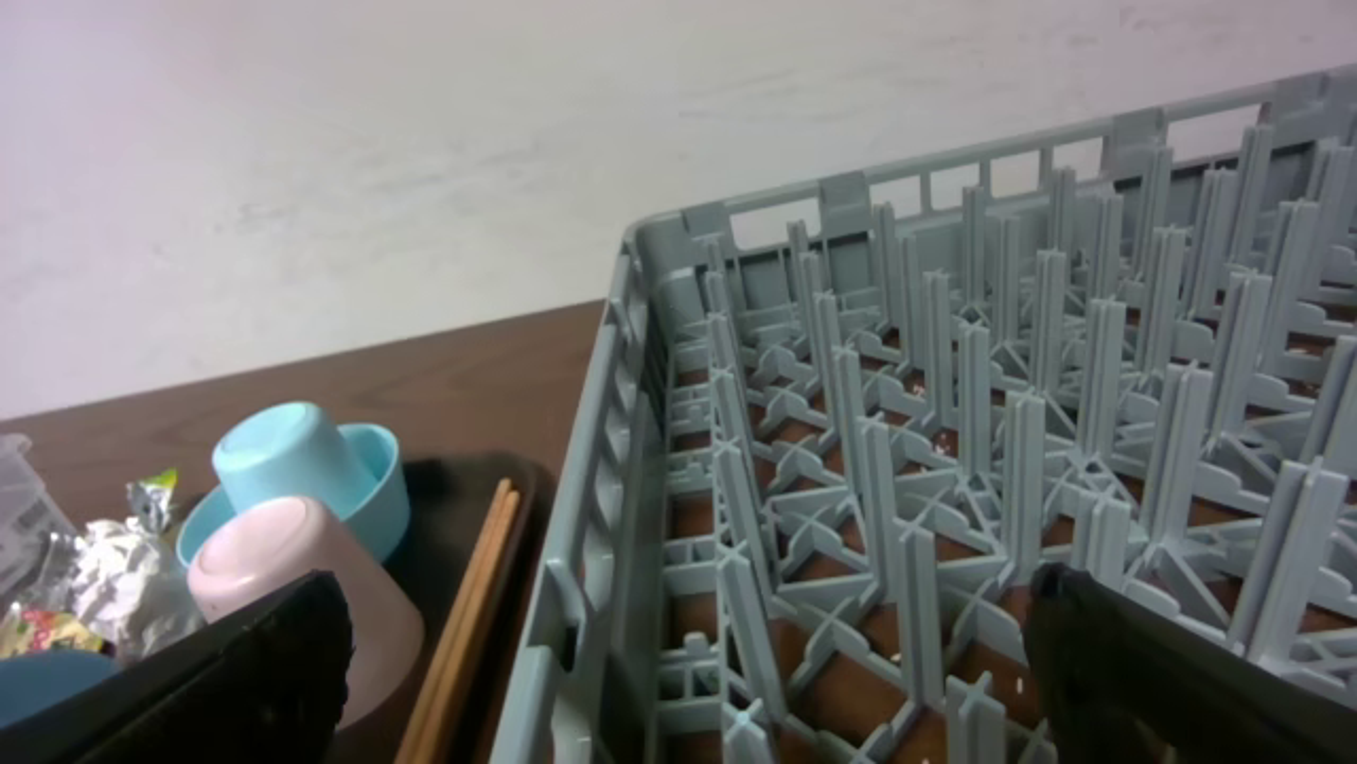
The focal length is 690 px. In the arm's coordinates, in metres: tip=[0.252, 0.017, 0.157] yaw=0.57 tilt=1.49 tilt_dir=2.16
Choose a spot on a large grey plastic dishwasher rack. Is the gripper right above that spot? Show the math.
Large grey plastic dishwasher rack: at (925, 395)
Where the gripper would land: below the image
Gap right in the image ≈ 0.104 m
Gap up in the image ≈ 0.260 m
Image right, in the arm's axes = (cos(yaw), sin(yaw)) = (cos(0.57), sin(0.57)) = (0.842, 0.540)
Image up, in the arm's axes = (-sin(yaw), cos(yaw)) = (-0.540, 0.842)
Move = gap right · image right + gap up · image up = 0.104 · (0.842, 0.540) + 0.260 · (-0.540, 0.842) = (-0.053, 0.275) m
Target = tip + move = (0.252, 0.017) + (-0.053, 0.275) = (0.199, 0.292) m
Length of the move = √((-0.053)² + 0.275²) = 0.280 m
Lined up (within 0.02 m)? 0.280 ≥ 0.02, so no
